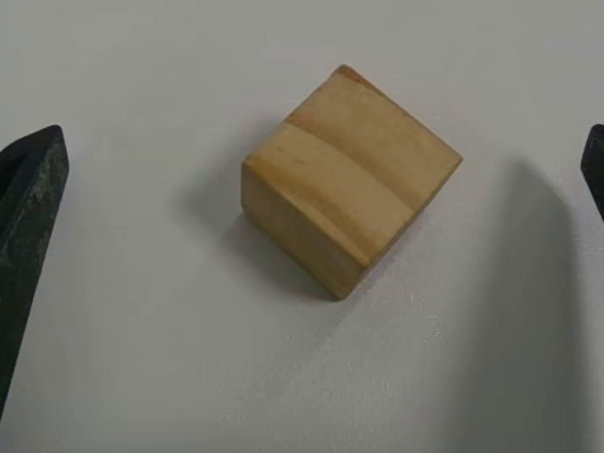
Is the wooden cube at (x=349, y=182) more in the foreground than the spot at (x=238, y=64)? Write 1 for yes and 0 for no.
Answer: 1
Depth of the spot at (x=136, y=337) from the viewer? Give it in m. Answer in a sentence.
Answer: The distance from the camera to the spot at (x=136, y=337) is 0.126 meters.
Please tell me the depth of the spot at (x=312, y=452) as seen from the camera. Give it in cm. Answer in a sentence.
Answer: Seen from the camera, the spot at (x=312, y=452) lies at a depth of 12.3 centimeters.
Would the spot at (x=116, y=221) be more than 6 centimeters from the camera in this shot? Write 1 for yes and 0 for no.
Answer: 1
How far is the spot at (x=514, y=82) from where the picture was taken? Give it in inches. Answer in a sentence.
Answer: The distance from the camera to the spot at (x=514, y=82) is 5.8 inches.
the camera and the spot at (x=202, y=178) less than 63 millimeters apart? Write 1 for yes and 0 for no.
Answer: 0
